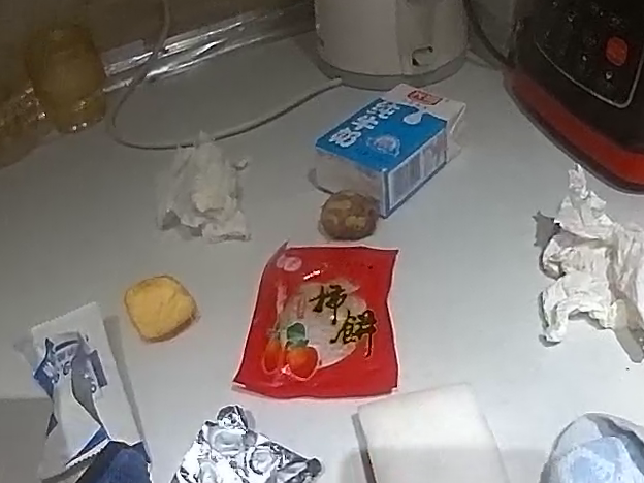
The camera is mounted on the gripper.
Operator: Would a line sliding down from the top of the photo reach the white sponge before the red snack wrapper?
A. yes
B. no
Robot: B. no
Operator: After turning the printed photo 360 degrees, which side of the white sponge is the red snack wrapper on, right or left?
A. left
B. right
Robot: A. left
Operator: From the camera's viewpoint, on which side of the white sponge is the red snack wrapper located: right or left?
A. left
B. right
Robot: A. left
